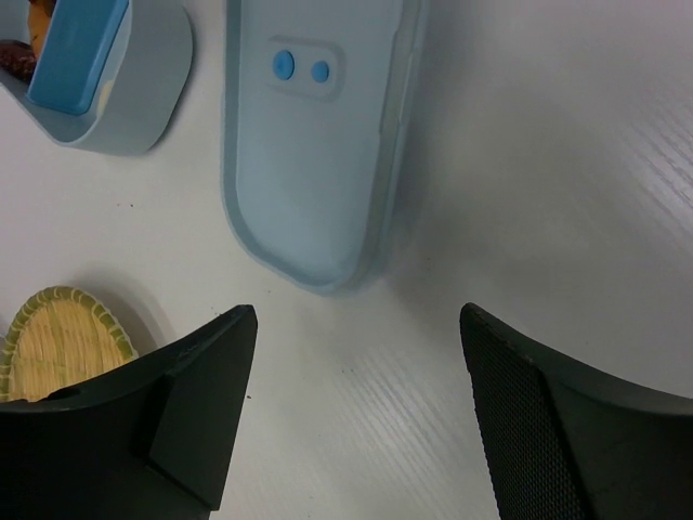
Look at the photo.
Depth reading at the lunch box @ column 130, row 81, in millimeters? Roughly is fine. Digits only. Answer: 213
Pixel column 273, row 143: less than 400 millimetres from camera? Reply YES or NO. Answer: YES
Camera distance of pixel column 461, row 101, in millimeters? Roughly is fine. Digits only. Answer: 169
